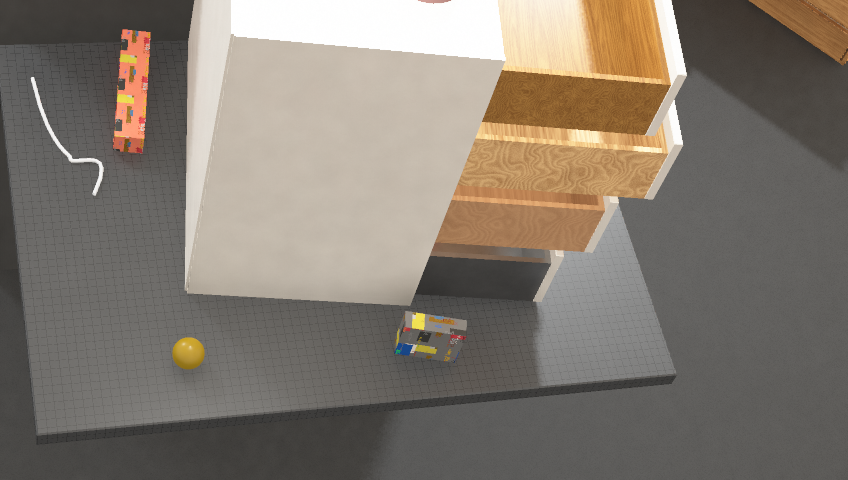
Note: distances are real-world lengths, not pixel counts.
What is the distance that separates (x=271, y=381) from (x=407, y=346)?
196 mm

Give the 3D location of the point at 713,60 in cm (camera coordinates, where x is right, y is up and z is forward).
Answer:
(67.4, 41.8, 383.2)

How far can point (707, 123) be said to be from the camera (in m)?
3.714

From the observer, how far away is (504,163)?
2.109 m

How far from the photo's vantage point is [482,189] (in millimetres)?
2313

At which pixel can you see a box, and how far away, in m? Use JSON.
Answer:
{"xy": [430, 336], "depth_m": 2.257}

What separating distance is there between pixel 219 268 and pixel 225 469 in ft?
2.723

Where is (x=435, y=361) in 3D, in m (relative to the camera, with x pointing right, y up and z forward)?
(0.016, -0.170, 2.306)

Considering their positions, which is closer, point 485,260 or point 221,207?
point 221,207

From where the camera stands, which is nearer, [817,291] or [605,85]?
[605,85]

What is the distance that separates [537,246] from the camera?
7.457 feet

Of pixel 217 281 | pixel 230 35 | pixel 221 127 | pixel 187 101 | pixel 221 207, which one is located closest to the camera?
pixel 230 35

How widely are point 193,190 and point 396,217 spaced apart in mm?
291

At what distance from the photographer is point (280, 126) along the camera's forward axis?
1991 mm

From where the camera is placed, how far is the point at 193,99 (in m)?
2.350

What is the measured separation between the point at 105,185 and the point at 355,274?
0.391 meters

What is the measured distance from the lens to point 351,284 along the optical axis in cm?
229.3

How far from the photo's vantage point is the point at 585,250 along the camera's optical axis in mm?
2286
